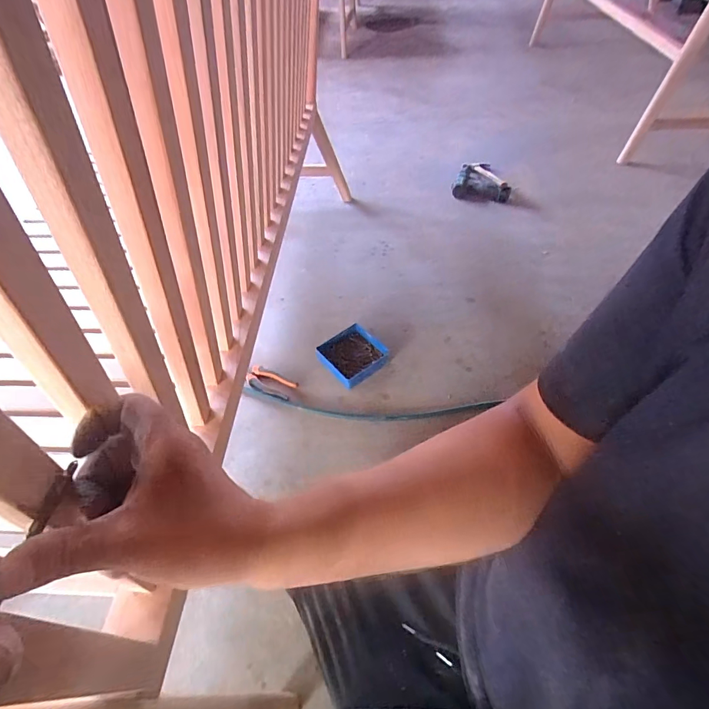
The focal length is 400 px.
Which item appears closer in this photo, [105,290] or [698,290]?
[698,290]

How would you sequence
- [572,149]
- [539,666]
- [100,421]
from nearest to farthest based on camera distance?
[100,421] → [539,666] → [572,149]

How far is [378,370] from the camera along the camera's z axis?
999 millimetres

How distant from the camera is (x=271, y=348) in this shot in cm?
109.4

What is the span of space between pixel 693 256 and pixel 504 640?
302 mm

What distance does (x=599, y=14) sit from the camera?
1.98m

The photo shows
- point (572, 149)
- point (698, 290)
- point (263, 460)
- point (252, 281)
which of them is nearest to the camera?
point (698, 290)

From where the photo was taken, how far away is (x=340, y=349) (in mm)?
1040

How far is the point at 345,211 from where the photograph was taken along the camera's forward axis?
1529 mm

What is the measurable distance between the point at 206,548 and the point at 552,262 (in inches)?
50.13

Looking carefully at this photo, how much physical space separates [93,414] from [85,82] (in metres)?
0.19

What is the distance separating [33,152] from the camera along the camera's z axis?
19.0cm

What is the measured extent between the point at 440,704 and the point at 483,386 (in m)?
0.69

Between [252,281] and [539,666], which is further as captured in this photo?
[252,281]

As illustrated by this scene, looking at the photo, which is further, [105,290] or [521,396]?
[521,396]

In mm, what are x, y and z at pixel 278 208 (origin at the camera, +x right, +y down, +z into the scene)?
(-164, -315, 868)

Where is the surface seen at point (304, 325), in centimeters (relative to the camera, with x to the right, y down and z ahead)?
(-14.2, -8.3, 115.1)

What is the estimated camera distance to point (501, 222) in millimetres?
1387

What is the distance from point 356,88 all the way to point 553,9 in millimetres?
1078

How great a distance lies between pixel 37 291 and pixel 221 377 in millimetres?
393

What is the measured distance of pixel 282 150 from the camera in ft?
3.51

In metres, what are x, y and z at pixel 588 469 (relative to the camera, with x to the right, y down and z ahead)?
(0.153, 0.075, 0.263)

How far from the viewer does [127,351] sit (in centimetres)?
31.0
